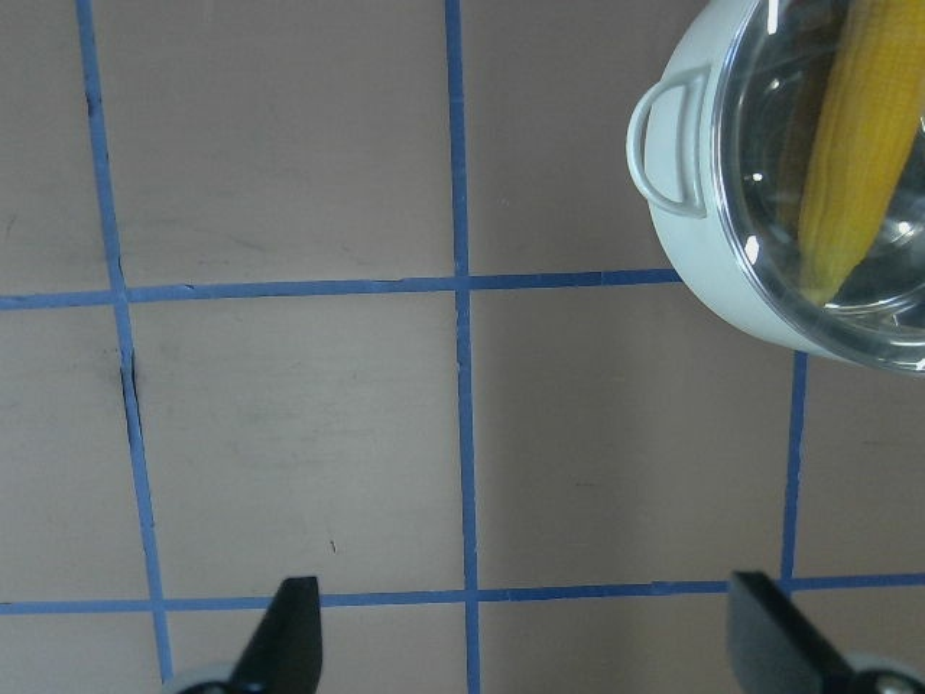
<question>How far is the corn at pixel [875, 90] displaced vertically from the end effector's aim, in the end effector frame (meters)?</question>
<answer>0.175 m up.</answer>
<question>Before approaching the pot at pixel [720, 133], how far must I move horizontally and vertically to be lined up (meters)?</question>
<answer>0.110 m to the right / 0.143 m up.</answer>
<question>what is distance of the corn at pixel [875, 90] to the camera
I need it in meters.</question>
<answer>Around 0.358 m.</answer>
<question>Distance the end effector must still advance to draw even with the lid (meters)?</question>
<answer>Around 0.238 m.</answer>
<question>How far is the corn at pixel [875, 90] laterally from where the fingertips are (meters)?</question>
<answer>0.207 m to the right.</answer>
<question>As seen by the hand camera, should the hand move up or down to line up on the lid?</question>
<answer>Up.</answer>
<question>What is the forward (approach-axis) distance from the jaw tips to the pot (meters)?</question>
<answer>Around 0.176 m.</answer>
